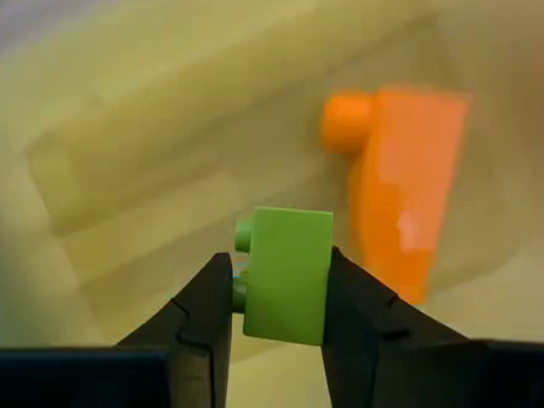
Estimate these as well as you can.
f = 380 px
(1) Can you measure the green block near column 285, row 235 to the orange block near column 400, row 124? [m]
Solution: approximately 0.105 m
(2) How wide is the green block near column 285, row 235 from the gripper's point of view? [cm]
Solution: approximately 1.8 cm
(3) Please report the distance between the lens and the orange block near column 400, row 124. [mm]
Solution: approximately 166 mm
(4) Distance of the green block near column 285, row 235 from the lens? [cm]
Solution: approximately 9.1 cm
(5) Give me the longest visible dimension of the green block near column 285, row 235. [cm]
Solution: approximately 3.1 cm
